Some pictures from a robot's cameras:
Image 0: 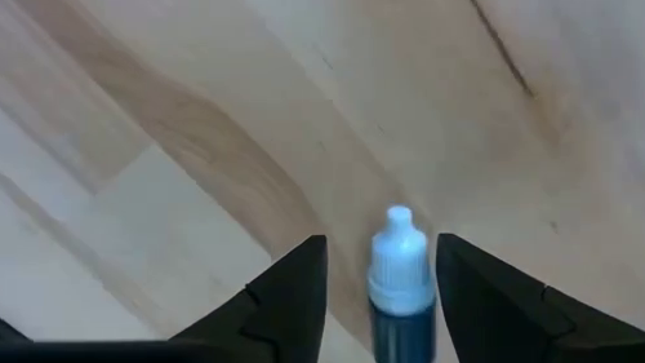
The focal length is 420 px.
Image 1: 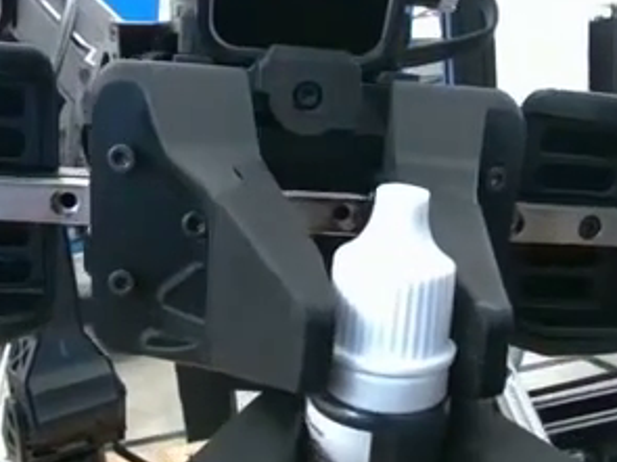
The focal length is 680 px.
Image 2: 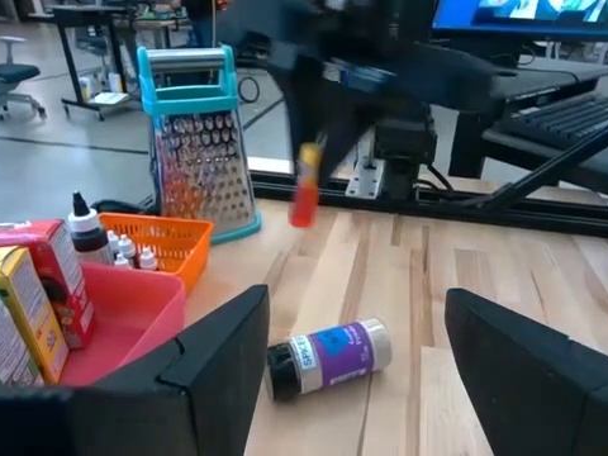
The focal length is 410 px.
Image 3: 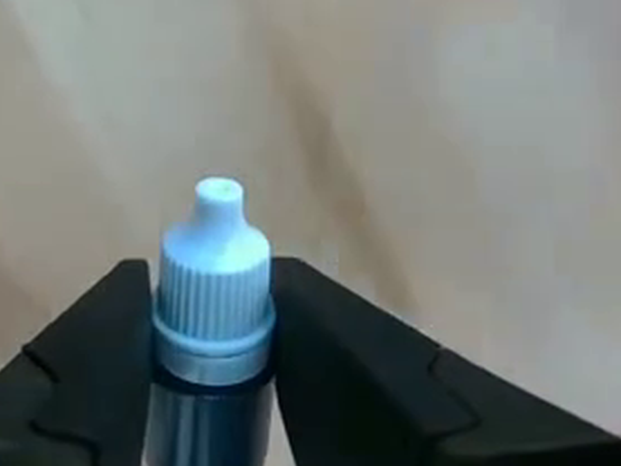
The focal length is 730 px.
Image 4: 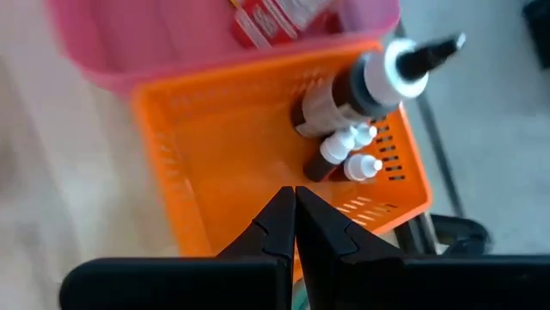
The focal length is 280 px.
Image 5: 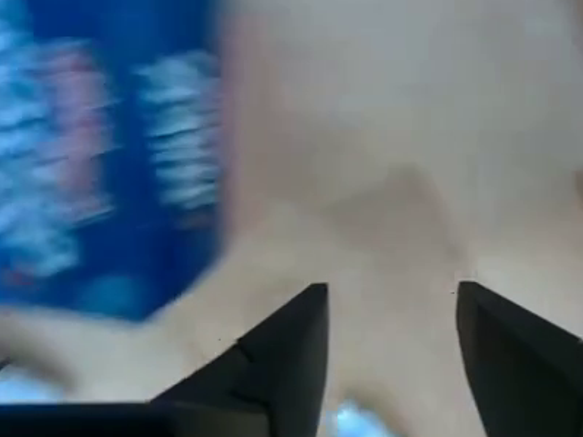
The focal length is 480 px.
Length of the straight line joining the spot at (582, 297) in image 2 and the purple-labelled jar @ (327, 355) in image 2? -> I get 33.7 cm.
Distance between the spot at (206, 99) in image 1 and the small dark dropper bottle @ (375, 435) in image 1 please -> Somewhere around 7.6 cm.
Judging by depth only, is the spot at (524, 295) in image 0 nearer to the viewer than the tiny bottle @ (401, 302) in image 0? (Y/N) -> Y
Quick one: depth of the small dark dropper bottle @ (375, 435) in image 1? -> About 8.0 cm from the camera.
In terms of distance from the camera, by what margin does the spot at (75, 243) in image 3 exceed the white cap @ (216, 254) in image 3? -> Roughly 4.9 cm farther from the camera.
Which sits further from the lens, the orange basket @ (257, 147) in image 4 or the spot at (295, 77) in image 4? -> The orange basket @ (257, 147) in image 4, it's more distant.
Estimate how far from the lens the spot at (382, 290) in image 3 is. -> Looks like 14.7 cm.
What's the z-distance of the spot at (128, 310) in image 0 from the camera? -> Close to 14.6 cm.
